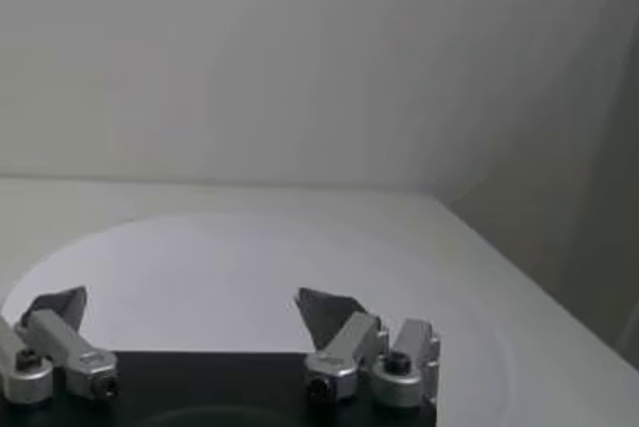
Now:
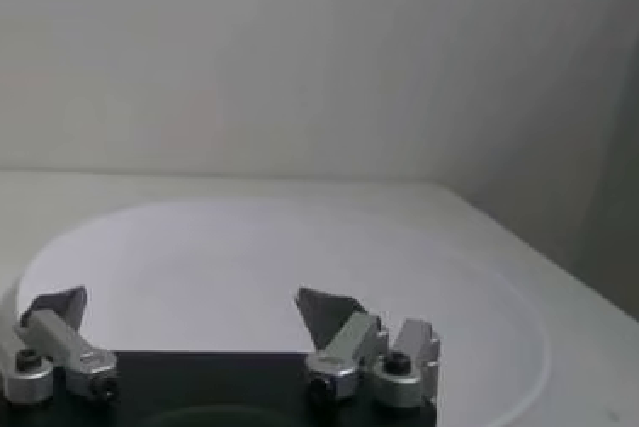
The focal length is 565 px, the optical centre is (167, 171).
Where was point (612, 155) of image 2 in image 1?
[600, 166]
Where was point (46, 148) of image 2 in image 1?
[37, 156]
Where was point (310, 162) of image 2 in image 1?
[299, 171]
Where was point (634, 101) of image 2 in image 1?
[623, 112]
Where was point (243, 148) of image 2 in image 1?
[233, 157]
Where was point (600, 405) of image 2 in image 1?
out of view
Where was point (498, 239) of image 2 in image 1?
[481, 255]
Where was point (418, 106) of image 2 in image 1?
[407, 116]
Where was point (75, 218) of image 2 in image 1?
[62, 232]
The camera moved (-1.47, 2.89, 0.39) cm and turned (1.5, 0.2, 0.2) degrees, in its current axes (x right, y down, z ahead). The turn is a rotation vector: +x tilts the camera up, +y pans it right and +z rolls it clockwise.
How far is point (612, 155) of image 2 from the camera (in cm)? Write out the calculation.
Same point in image 1: (600, 166)
Lens distortion: small
Without the rotation = (600, 166) rotated by (-1.5, -0.2, -0.2) degrees = (597, 179)
Shift in y = 179 - 155 = 24 px
Pixels from centre = 179 - 171 = 8 px
Depth = (focal length * move down - pixels from centre * move ahead) / shift = (565 * 2.89 - 8 * 0.39) / 24 = (1632.85 - 3.12) / 24 = 1629.73 / 24 = 67.9 cm
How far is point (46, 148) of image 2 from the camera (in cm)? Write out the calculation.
Same point in image 1: (37, 156)
Lens distortion: small
Without the rotation = (37, 156) rotated by (-1.5, -0.2, -0.2) degrees = (35, 171)
Shift in y = 171 - 148 = 23 px
Pixels from centre = 171 - 171 = 0 px
Depth = (focal length * move down - pixels from centre * move ahead) / shift = (565 * 2.89 - 0 * 0.39) / 23 = (1632.85 - 0) / 23 = 1632.85 / 23 = 71.0 cm
